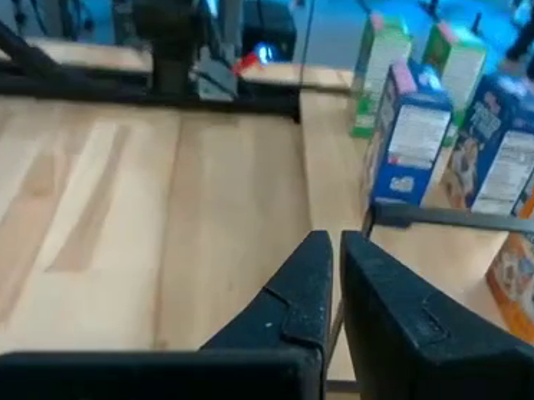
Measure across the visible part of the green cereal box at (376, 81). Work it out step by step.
Actual size: about 13.0 cm
Endpoints: (364, 137), (392, 17)
Size in the image = sqrt((392 - 364)^2 + (137 - 17)^2) = 123 px
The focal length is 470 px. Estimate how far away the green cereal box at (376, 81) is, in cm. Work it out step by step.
Depth = focal length * actual size / size in the image = 470 * 13.0 / 123 = 49.7 cm
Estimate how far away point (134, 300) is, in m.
0.364
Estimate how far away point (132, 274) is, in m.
0.383
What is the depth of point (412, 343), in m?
0.061
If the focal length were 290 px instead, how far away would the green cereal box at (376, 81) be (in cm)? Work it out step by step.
Depth = focal length * actual size / size in the image = 290 * 13.0 / 123 = 30.7 cm
